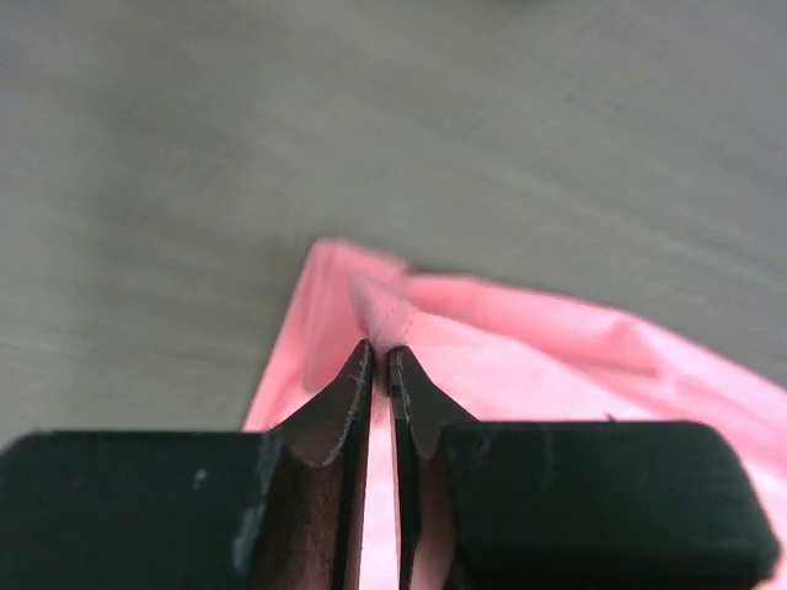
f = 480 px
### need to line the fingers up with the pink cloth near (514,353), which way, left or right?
Right.

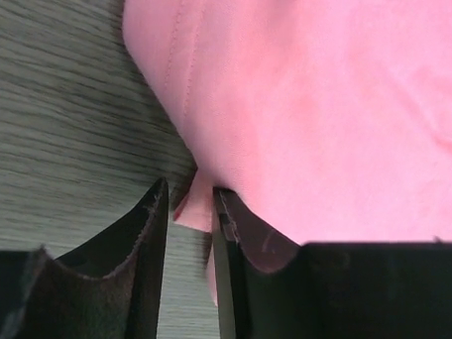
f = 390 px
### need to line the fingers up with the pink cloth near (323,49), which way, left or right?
Right.

